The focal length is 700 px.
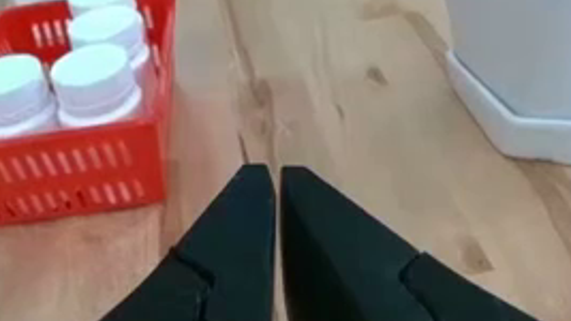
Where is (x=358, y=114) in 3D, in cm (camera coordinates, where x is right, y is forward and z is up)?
(3.8, 37.6, 2.5)

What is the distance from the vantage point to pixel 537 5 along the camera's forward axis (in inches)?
11.09

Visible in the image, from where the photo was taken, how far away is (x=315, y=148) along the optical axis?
357mm

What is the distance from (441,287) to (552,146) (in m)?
0.270

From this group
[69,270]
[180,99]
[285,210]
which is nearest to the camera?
[285,210]

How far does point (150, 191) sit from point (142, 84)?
0.167 ft

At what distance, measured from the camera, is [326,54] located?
429mm

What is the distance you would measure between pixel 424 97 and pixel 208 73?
0.437 ft

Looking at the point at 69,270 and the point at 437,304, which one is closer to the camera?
the point at 437,304

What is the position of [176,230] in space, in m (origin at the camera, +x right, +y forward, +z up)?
(-0.051, 0.323, -0.031)

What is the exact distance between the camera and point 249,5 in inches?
19.66

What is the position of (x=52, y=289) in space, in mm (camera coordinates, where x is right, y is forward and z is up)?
(-102, 302, -56)

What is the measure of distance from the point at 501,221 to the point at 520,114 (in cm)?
5.3

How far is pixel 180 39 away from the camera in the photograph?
1.544 feet

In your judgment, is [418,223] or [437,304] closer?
[437,304]

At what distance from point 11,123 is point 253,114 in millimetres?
137

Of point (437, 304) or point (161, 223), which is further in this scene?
point (161, 223)

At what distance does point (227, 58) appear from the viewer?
1.445 ft

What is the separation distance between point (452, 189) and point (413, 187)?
0.055 ft

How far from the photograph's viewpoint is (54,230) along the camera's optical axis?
332 mm

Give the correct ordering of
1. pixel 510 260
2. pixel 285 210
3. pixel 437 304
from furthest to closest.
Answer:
pixel 510 260 → pixel 285 210 → pixel 437 304

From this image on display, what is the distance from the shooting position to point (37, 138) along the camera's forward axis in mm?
291

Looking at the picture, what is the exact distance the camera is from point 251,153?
360 millimetres
